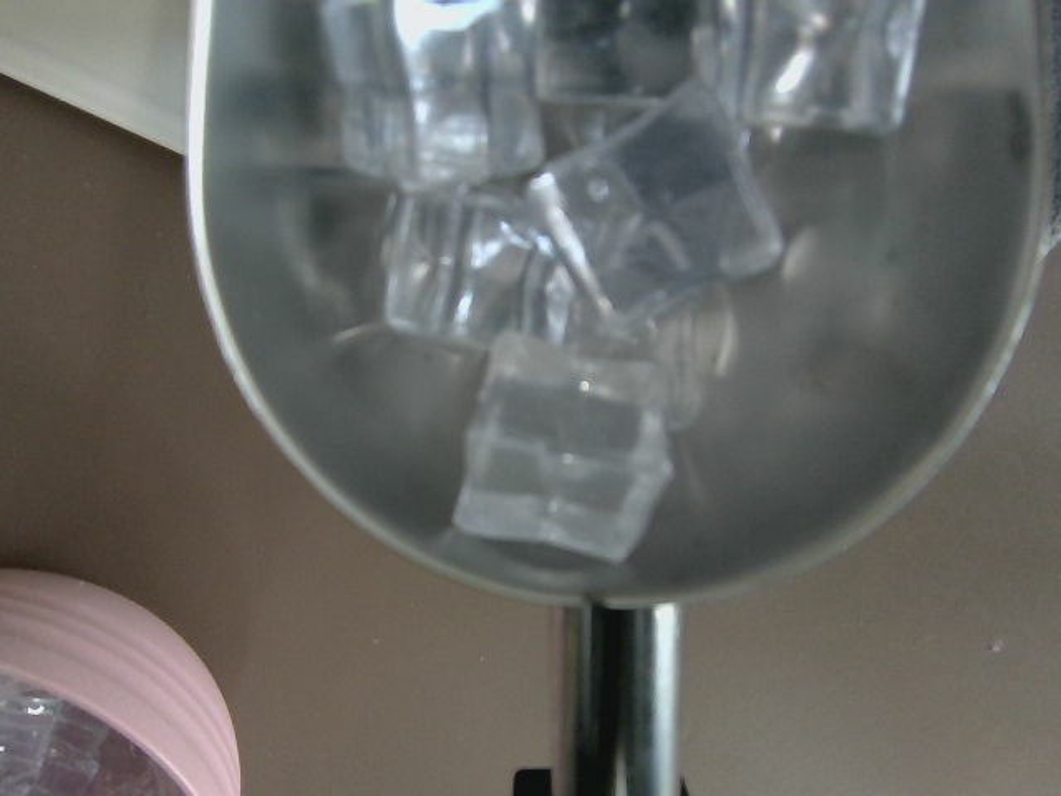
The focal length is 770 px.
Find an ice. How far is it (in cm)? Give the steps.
Location: (436, 75)
Opposite edges: (343, 97), (531, 81)
Size in pixels = √((531 - 343)² + (97 - 81)²) = 189 px
Physical size ≈ 3.4 cm
Distance from the camera = focal length × physical size / size in pixels = 770 × 3.4 / 189 = 13.9 cm
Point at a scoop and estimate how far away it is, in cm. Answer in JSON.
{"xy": [867, 352], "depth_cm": 13.2}
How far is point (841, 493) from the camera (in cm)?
12.3
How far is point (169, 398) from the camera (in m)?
0.306
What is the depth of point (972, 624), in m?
0.363
